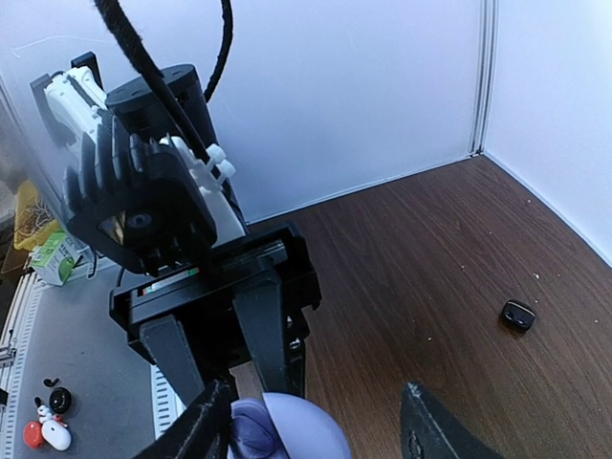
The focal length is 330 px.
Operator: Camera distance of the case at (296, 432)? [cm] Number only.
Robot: 7.9
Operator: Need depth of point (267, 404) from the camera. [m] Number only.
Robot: 0.088
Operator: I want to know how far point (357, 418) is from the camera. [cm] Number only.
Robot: 36.3
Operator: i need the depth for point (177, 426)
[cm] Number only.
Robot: 6.5
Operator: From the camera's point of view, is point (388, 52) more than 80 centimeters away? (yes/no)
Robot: No
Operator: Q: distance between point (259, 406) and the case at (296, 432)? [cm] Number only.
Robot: 1.9
